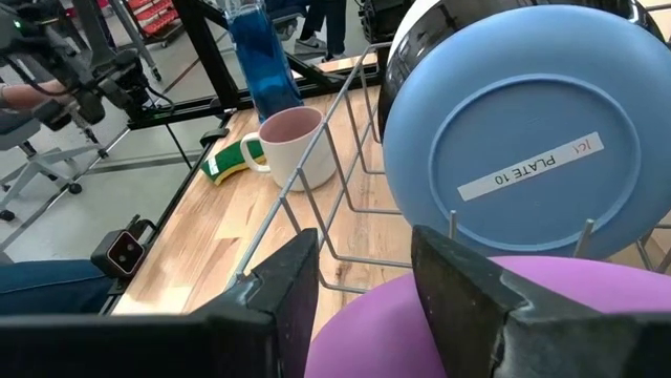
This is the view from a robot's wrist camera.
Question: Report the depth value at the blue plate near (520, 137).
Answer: 8.3 in.

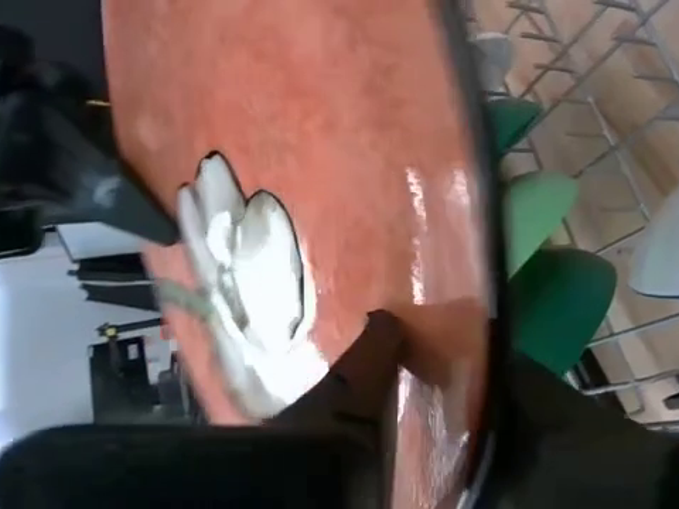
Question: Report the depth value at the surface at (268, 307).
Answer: 6.1 in.

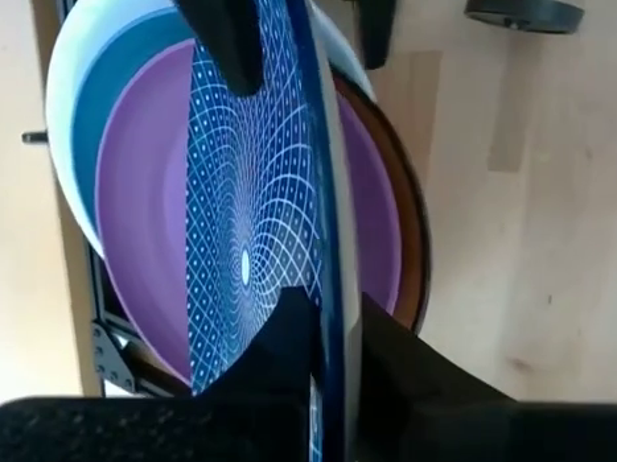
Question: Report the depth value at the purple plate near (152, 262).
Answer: 10.6 in.

